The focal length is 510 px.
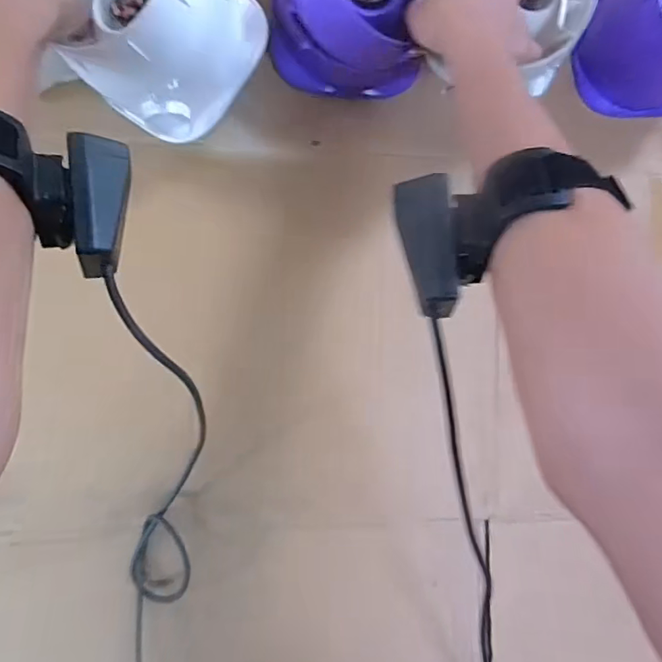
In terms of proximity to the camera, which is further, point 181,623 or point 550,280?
point 181,623

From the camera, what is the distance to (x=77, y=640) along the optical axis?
46.7 centimetres

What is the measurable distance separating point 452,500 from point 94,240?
397mm

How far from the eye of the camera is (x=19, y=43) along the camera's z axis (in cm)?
26.2

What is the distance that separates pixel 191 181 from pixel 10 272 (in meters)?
0.253

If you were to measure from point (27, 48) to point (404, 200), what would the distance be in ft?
0.710

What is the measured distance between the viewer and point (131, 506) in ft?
1.620

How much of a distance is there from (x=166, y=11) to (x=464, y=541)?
0.499 meters

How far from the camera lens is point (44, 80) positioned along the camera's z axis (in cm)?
41.6

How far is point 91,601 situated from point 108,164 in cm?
39.3

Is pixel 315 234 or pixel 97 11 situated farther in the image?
pixel 315 234

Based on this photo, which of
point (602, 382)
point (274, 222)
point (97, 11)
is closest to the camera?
point (602, 382)

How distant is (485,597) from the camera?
0.479 meters

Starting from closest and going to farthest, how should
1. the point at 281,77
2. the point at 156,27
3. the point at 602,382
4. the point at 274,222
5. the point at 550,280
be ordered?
the point at 602,382 → the point at 550,280 → the point at 156,27 → the point at 281,77 → the point at 274,222

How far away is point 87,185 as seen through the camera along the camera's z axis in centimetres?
25.1

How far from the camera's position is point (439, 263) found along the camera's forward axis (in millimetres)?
244

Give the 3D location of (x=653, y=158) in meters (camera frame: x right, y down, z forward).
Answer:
(0.330, -0.176, 0.486)

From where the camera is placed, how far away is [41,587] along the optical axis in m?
0.455

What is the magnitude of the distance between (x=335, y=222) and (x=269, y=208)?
65 mm

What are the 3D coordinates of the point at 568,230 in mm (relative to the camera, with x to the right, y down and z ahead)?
(103, -44, 211)

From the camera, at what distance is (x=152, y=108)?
369 millimetres

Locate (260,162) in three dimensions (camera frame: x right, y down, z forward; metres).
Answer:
(-0.065, -0.156, 0.455)

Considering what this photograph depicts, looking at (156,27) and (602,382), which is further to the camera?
(156,27)
